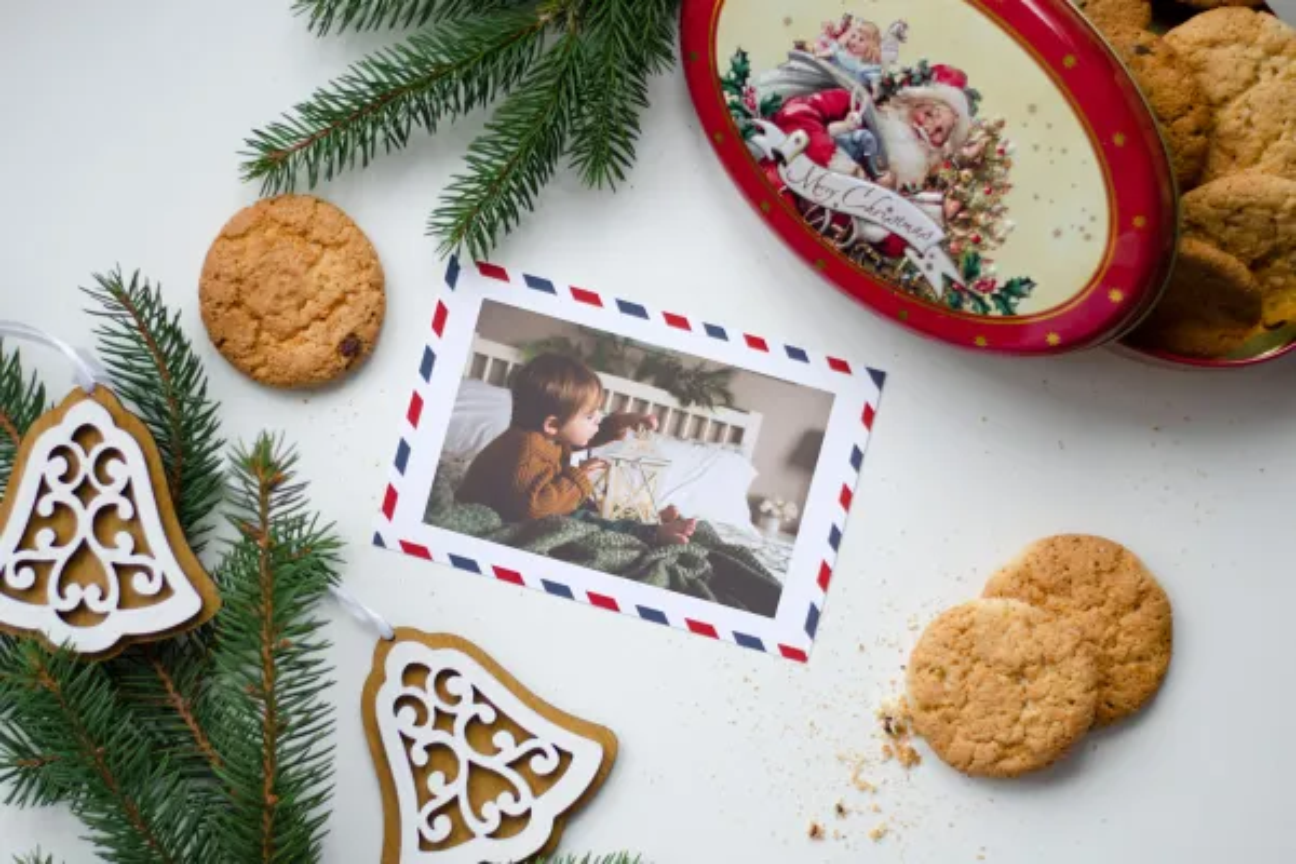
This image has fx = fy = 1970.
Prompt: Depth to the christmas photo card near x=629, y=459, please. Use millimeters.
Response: 662 mm

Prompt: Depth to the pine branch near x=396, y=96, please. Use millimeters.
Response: 630 mm

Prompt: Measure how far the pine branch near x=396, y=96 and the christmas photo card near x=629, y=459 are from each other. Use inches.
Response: 5.6 in

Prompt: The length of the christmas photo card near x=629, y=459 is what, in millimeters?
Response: 151 mm

